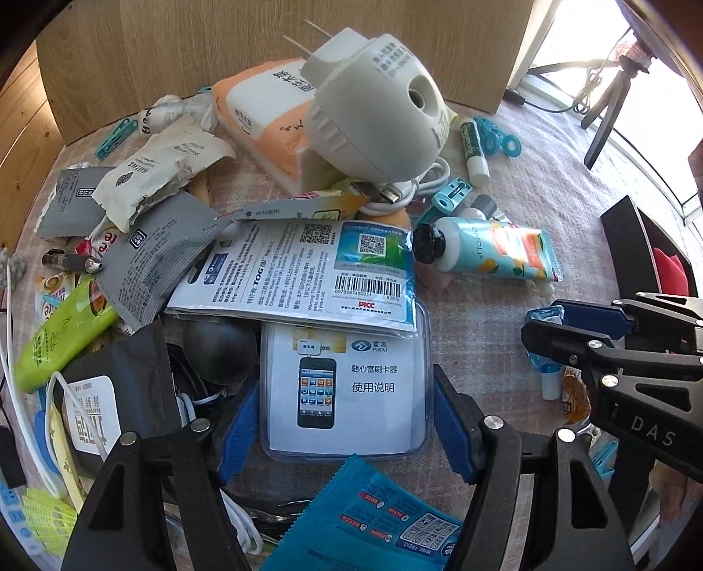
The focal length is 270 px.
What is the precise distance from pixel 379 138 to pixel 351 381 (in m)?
0.087

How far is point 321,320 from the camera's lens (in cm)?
9.4

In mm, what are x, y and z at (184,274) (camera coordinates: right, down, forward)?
(-76, -11, 109)

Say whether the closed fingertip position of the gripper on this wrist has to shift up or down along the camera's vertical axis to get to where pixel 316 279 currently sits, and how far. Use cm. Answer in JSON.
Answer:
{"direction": "up", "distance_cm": 4.2}

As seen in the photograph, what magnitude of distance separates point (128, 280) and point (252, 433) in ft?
0.309

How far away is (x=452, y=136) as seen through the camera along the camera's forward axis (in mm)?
174

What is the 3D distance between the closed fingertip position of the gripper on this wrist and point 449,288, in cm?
6.8

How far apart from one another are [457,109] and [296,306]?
0.765 ft

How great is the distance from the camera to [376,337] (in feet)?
0.332

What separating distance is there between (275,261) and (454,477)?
0.138m

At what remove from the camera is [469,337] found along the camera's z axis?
13.0 centimetres

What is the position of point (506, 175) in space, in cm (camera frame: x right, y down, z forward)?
(12.4, -9.5, 16.8)

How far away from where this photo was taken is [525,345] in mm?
115

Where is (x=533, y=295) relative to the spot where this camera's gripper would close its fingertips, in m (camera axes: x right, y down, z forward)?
(0.117, -0.036, 0.010)

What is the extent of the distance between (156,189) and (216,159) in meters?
0.042

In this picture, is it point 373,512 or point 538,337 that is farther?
point 538,337

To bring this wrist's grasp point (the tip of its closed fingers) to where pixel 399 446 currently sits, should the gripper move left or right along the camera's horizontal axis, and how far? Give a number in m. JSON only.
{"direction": "right", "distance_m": 0.020}

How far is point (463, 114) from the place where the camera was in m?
0.188

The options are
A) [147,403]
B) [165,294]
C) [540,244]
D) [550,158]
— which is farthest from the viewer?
[550,158]

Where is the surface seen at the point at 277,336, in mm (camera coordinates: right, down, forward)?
(-27, 15, 99)

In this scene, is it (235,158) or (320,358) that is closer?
(320,358)

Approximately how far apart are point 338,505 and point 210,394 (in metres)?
0.071

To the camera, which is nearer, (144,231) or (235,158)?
(144,231)

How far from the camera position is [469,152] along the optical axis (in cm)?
15.7

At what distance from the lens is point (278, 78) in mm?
117

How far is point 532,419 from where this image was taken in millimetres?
119

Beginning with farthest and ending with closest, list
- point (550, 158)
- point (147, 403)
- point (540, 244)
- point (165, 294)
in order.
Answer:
point (550, 158) > point (540, 244) > point (165, 294) > point (147, 403)
